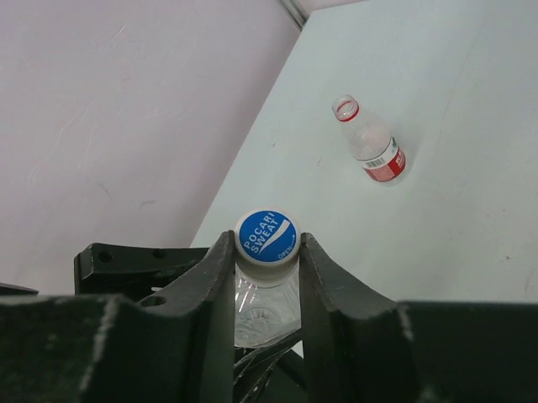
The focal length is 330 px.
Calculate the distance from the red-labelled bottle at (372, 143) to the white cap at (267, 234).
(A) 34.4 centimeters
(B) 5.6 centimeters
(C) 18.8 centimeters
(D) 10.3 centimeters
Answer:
(A)
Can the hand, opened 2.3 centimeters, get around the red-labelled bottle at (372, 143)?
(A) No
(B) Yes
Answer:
(A)
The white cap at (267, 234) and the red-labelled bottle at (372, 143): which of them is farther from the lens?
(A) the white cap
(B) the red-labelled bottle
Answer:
(B)
